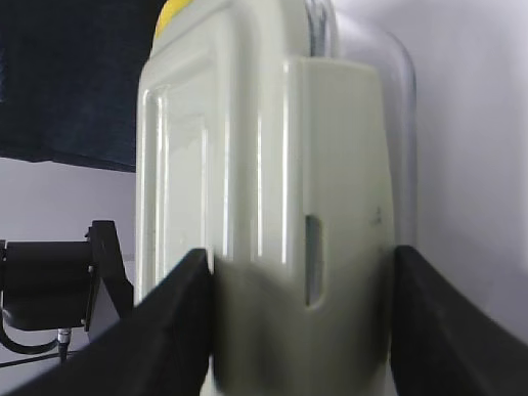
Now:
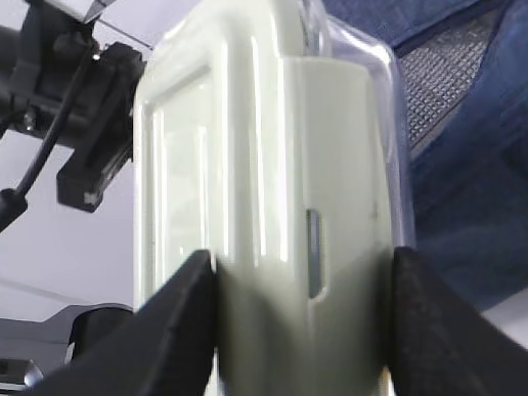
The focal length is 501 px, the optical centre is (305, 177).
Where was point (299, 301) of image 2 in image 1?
moved
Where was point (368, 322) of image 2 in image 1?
on the gripper
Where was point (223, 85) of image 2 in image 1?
moved
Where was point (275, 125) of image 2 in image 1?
moved
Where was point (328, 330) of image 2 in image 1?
moved
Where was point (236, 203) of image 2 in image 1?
moved
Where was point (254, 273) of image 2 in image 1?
moved
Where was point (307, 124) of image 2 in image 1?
moved
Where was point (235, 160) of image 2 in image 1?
moved
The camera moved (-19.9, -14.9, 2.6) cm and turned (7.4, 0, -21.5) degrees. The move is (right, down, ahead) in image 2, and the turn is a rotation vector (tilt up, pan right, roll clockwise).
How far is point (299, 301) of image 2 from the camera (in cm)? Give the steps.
Same point in image 1: it moved, so can't triangulate
Estimated depth ~ 9.1 cm
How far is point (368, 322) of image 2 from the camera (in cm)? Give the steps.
Same point in image 1: it moves with the camera, so can't triangulate
Estimated depth ~ 9.9 cm
